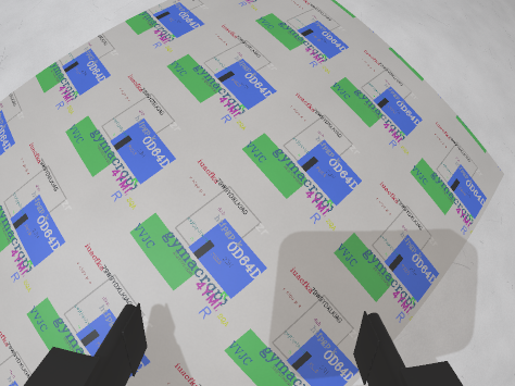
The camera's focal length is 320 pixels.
Q: How far is the fingertip position from the sheet of paper located at column 199, row 213? A rough figure will do. Spell it out.
A: five centimetres
Q: Compute the lateral displacement of the spot at column 454, row 201 from the center of the fingertips. A rough figure will do. Spell it out.
A: right by ten centimetres
Q: Distance the end effector must still advance to come level with the spot at column 482, row 176? A rough figure will do. Spell it out.
A: seven centimetres
Q: Given the gripper's current pointing direction, how far ahead of the fingertips is the spot at column 454, row 201? A rough figure will do. Spell it out.
A: six centimetres
Q: Compute the x-y correction (gripper frame, no approach) needed to point the gripper at the spot at column 482, row 176. A rough figure will do. Spell it out.
A: right by thirteen centimetres, up by four centimetres
